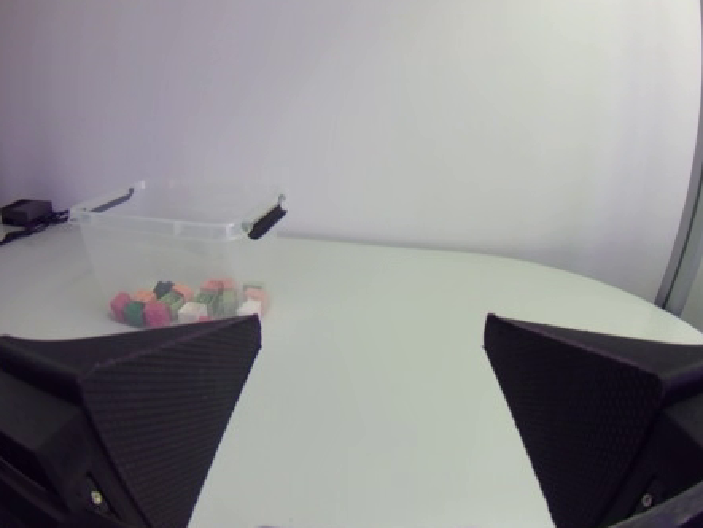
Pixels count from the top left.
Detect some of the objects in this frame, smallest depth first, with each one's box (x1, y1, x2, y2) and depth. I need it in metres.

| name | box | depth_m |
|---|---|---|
| clear plastic bin | [70, 180, 286, 328] | 0.358 |
| colored block | [219, 289, 239, 316] | 0.382 |
| colored block | [178, 302, 208, 323] | 0.397 |
| colored block | [143, 302, 172, 328] | 0.408 |
| colored block | [124, 301, 145, 328] | 0.412 |

